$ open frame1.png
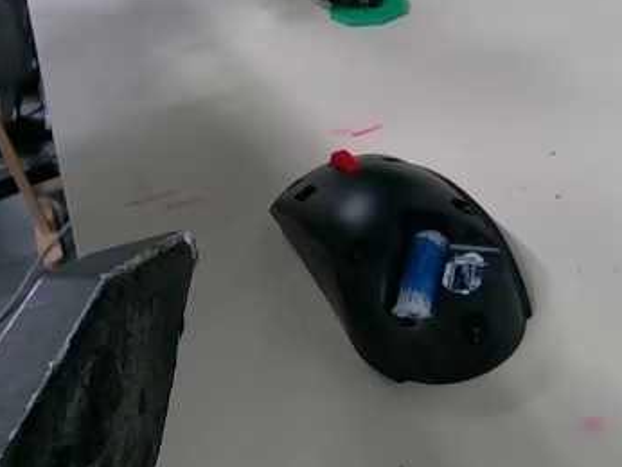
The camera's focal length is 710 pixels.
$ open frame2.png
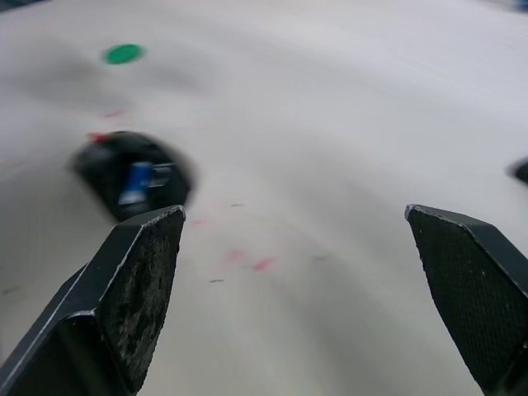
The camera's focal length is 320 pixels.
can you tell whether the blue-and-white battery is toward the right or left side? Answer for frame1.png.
right
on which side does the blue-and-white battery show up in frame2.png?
left
